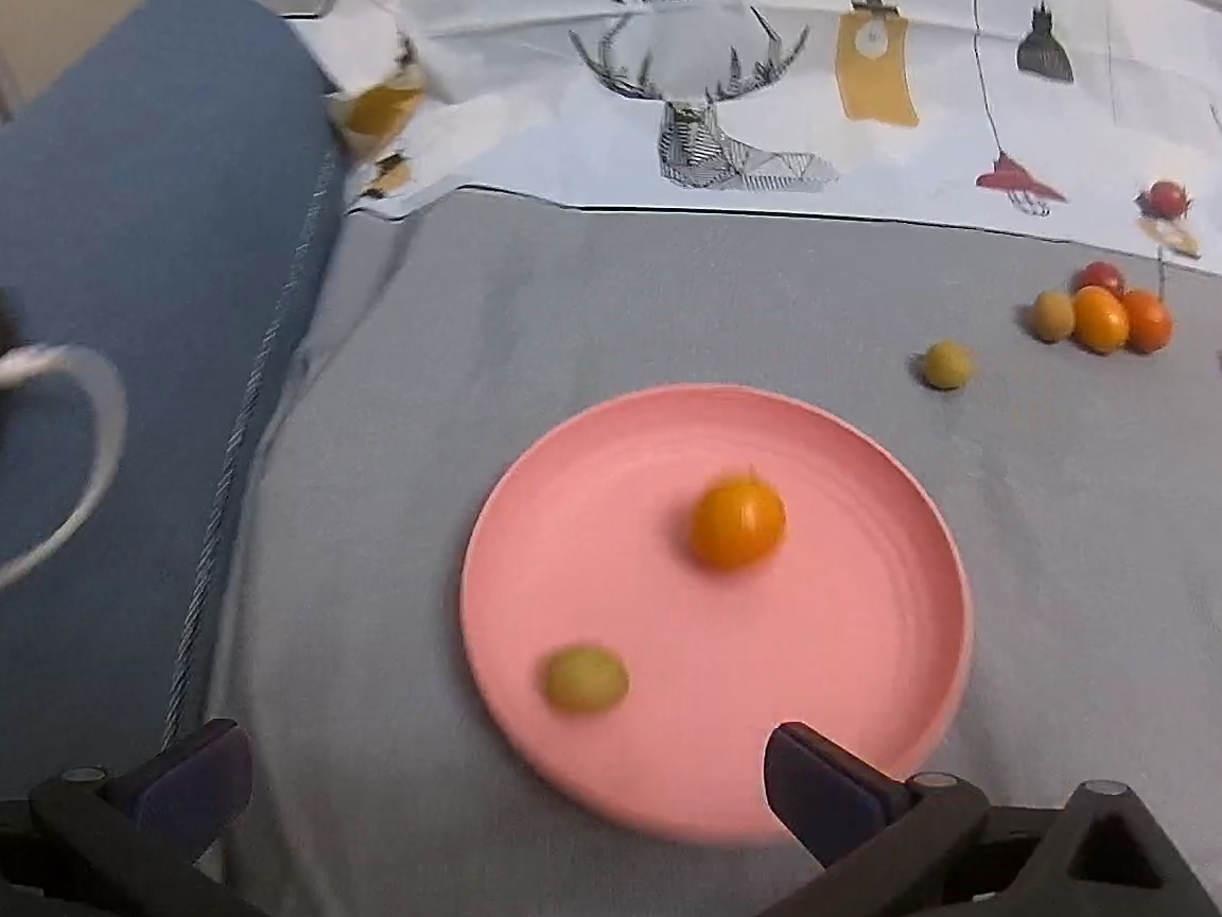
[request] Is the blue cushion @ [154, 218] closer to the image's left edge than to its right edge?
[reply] yes
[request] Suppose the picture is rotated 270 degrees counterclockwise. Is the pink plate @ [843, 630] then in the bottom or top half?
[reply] bottom
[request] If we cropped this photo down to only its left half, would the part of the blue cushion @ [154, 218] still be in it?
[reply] yes
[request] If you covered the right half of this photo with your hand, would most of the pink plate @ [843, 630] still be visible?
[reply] no
